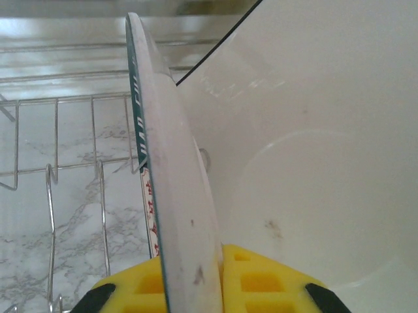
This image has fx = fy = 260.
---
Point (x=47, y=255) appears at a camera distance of twenty-two centimetres.
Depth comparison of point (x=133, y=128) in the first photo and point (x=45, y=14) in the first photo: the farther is point (x=133, y=128) in the first photo.
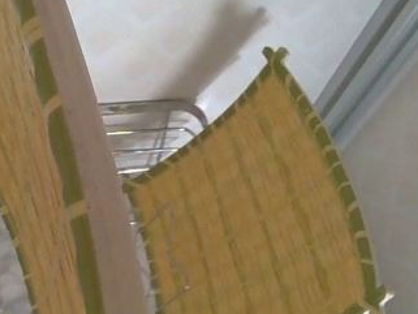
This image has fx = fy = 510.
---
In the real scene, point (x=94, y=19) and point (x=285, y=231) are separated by twenty-two centimetres, point to point.
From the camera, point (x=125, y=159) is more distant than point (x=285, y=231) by sixteen centimetres.
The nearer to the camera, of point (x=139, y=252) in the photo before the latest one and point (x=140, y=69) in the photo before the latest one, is point (x=140, y=69) in the photo before the latest one.
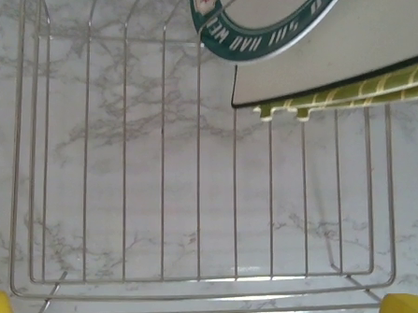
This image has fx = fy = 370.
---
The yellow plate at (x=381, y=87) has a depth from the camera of twenty-three centimetres.
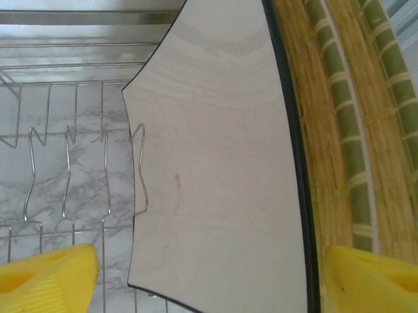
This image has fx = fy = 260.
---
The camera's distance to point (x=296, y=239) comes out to ten centimetres.
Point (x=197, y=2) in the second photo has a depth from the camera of forty centimetres.
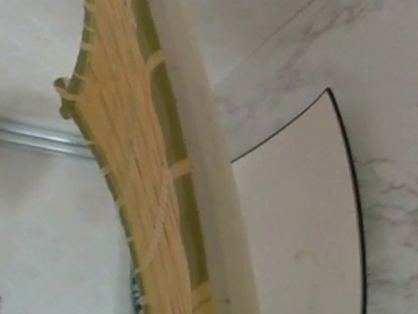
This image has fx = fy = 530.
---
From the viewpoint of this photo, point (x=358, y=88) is forty-six centimetres away.
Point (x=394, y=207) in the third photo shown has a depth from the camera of thirty-five centimetres.
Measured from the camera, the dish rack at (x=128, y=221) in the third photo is thirty-one centimetres away.
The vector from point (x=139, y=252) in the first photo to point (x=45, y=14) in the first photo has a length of nineteen centimetres.
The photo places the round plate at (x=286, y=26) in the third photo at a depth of twenty-four centimetres.
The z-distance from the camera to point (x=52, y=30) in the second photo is seven centimetres.
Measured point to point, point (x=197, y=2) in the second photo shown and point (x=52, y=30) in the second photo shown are thirty-five centimetres apart.
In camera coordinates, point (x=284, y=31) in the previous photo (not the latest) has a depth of fifteen centimetres.
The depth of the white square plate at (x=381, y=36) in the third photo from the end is twenty-one centimetres.
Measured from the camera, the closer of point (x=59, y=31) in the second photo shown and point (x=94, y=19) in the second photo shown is point (x=59, y=31) in the second photo shown.
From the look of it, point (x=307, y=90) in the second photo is fifty-five centimetres from the camera.
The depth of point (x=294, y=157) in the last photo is fifty-two centimetres.
